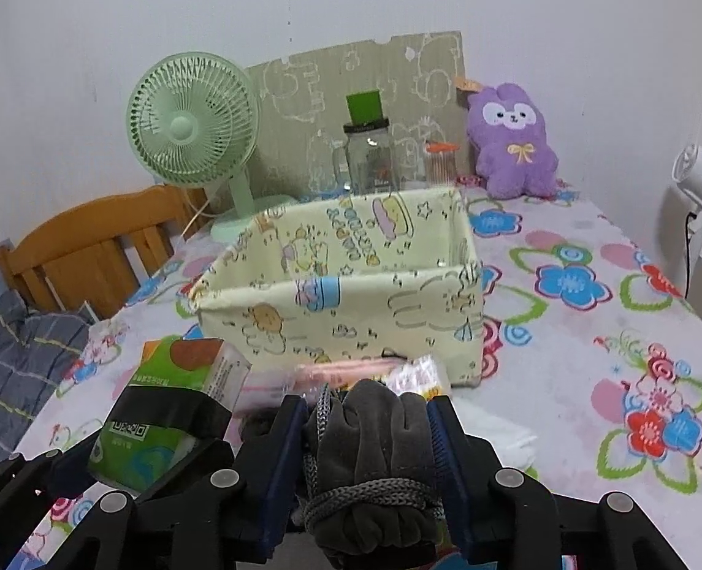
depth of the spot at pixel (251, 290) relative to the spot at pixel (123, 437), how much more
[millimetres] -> Around 112 millimetres
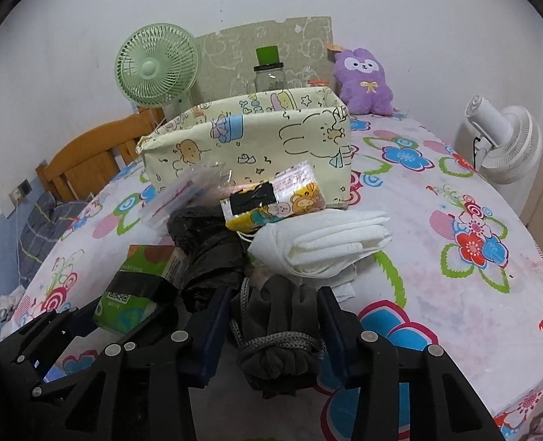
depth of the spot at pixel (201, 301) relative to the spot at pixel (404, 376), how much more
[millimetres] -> Around 59 millimetres
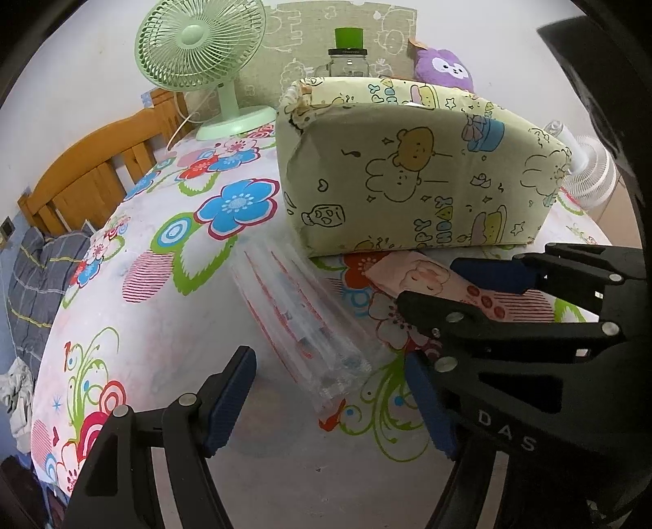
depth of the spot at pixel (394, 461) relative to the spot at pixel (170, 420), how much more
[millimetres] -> Around 31 millimetres
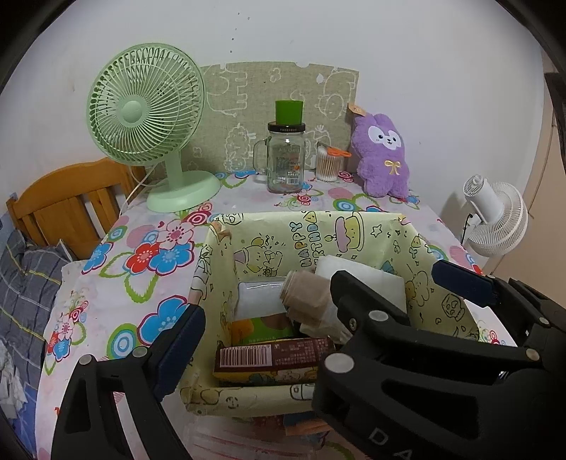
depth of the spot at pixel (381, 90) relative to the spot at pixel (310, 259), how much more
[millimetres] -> Around 186 millimetres
